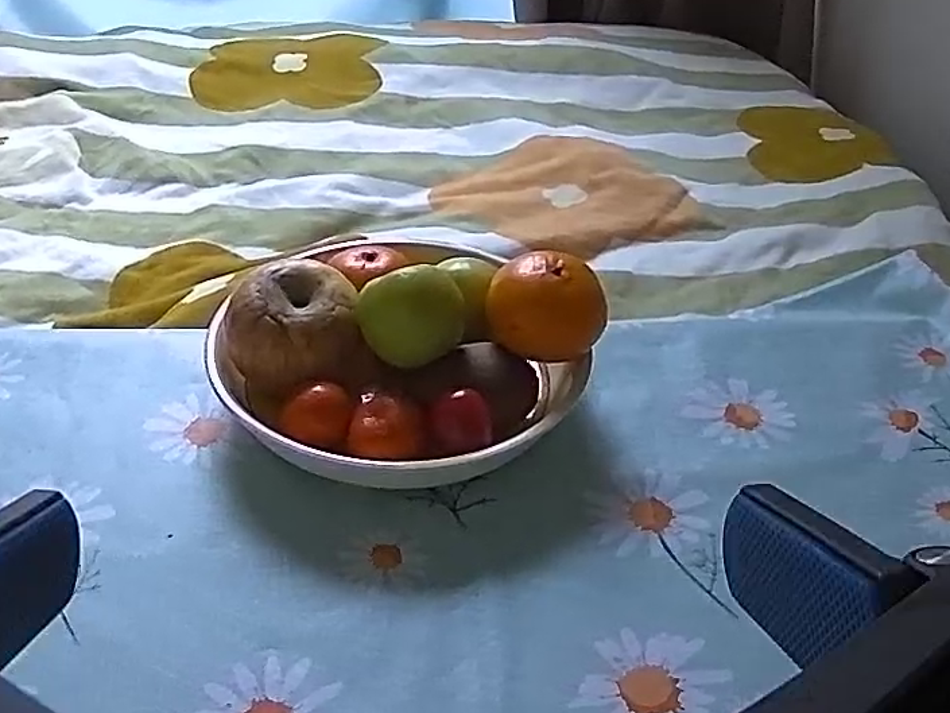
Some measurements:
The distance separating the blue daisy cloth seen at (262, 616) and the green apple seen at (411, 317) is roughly 0.160 m.
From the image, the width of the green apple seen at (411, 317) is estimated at 0.052 m.
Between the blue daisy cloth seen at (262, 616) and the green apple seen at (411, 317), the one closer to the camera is the blue daisy cloth.
